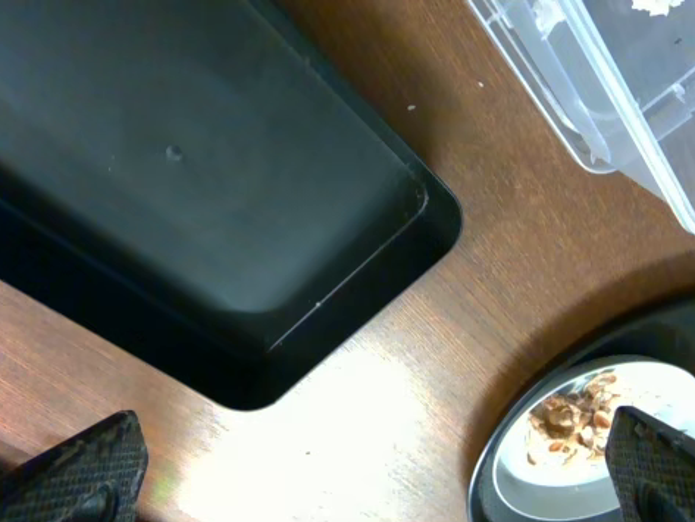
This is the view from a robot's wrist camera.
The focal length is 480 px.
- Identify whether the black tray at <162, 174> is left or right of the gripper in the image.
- Left
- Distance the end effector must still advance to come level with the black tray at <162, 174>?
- 188 millimetres
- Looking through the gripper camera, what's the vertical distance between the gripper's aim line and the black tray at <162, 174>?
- Up 2 millimetres
